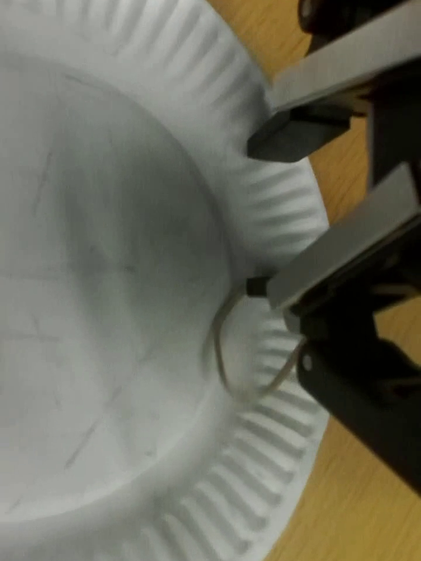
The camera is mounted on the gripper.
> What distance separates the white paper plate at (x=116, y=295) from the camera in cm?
Around 15.5 cm
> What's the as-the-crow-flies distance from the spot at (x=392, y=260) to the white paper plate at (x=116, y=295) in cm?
Around 9.9 cm
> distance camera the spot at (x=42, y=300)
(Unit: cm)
Around 14.7 cm
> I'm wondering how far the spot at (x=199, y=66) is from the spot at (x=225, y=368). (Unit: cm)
Around 11.2 cm
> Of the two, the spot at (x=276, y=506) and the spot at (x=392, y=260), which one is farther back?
The spot at (x=276, y=506)
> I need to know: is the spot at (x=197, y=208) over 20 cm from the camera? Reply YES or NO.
NO
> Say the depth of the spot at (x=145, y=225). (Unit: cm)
Around 16.0 cm
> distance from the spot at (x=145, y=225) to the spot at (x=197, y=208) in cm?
Around 2.2 cm
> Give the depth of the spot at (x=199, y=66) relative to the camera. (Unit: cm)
Around 15.7 cm
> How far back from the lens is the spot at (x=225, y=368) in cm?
Around 16.7 cm
